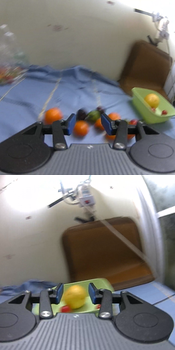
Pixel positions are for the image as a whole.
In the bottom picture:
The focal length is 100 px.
How far apart, point to point, are the yellow fruit at (75, 297) and the tray at (99, 282) in centimetres? Answer in JSON.
=> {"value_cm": 10.5}
Is the breadth of the yellow fruit at (75, 297) smaller than 2.8 cm? Answer in JSON.
=> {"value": false}
Of the tray at (99, 282) and the yellow fruit at (75, 297), which sits deeper in the scene? Answer in JSON.
=> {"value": "tray"}
